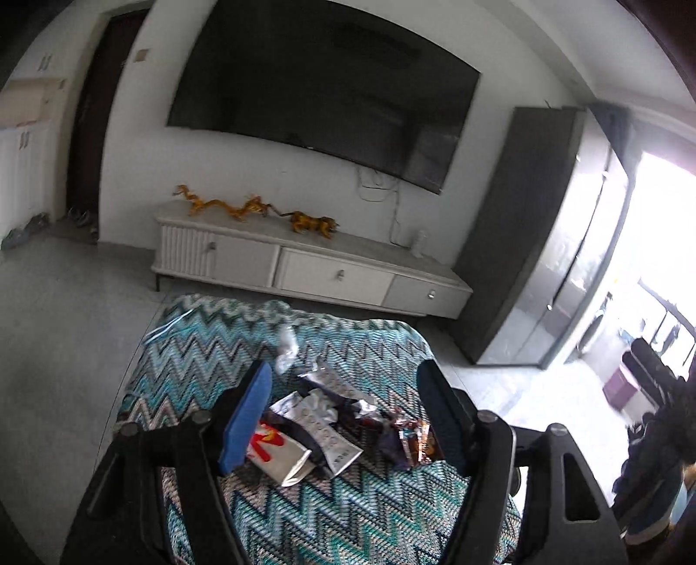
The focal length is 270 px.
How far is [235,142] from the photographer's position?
3.652 feet

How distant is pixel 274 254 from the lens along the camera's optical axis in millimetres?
1194

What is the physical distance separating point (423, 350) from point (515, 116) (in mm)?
1793

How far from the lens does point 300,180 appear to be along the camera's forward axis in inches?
51.35

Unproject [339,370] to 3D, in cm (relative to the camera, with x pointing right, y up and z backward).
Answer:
(-1.0, -14.5, -48.5)

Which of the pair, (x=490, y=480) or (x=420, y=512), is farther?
(x=420, y=512)

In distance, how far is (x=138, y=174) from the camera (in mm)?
1039

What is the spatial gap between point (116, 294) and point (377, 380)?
1.33 m

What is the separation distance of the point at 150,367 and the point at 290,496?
282 millimetres

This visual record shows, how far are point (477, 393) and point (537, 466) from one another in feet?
4.86

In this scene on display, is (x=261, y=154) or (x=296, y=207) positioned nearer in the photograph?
(x=261, y=154)

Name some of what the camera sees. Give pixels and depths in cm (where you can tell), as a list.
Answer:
- zigzag cloth [209, 356]: 40.2 cm
- small clear scrap [287, 350]
- brown shiny wrapper [415, 438]: 34.4 cm

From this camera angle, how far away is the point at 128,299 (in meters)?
1.00

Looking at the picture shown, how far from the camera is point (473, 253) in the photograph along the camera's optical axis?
1.64 metres

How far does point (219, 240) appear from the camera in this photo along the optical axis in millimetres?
1093

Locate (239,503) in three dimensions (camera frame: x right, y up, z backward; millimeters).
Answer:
(-122, -246, -220)

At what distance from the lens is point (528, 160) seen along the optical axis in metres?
1.20

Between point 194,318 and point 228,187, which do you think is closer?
point 194,318
